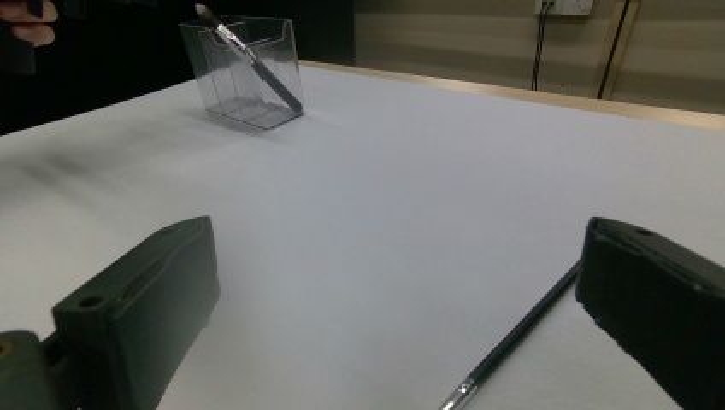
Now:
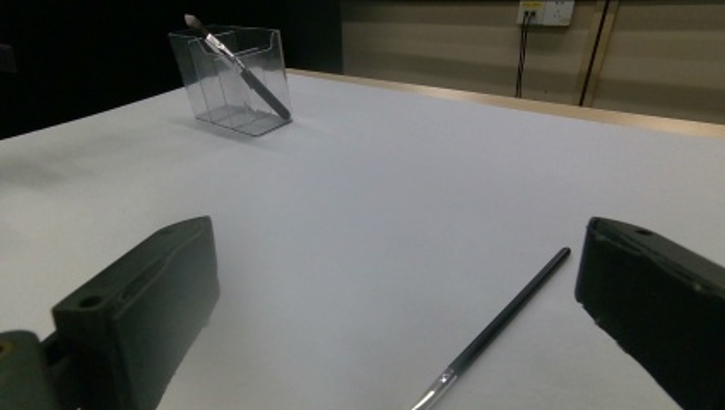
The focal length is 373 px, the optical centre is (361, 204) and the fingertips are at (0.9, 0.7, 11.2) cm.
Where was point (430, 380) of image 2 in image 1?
[448, 389]
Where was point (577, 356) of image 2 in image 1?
[605, 367]
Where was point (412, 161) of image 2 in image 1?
[427, 156]
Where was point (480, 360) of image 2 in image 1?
[501, 369]
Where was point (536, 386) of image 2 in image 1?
[561, 400]
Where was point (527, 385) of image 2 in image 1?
[552, 398]
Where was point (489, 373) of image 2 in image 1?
[512, 384]
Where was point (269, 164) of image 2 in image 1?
[280, 159]
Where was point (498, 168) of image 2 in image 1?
[516, 164]
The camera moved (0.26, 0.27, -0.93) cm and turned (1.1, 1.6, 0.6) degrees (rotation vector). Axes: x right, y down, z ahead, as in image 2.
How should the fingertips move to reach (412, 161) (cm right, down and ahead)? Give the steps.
In image 1: (427, 156)
Lens distortion: small
Corrected for the turn = (427, 156) rotated by (-1.1, -1.6, -0.6) degrees = (416, 163)
Disparity in x = 416 - 412 = 4 px, too small to triangulate
Depth by eye ≈ 33.6 cm
Right of the camera = (x - centre x) × depth / focal length = (412 - 361) × 33.6 / 373 = 4.6 cm
Down from the camera = (y - centre y) × depth / focal length = (161 - 204) × 33.6 / 373 = -3.9 cm
Offset = (right, down, depth) - fingertips = (4.6, -3.9, 33.6) - (0.9, 0.7, 11.2) = (3.7, -4.6, 22.4) cm
Between the fingers? no
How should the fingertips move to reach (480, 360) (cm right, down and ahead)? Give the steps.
In image 1: (501, 369)
Lens distortion: small, but there's too little parallax to triangulate reliably
Depth by eye ≈ 17.0 cm
Right of the camera = (x - centre x) × depth / focal length = (480 - 361) × 17.0 / 373 = 5.4 cm
Down from the camera = (y - centre y) × depth / focal length = (360 - 204) × 17.0 / 373 = 7.1 cm
Offset = (right, down, depth) - fingertips = (5.4, 7.1, 17.0) - (0.9, 0.7, 11.2) = (4.5, 6.4, 5.8) cm
Between the fingers? no
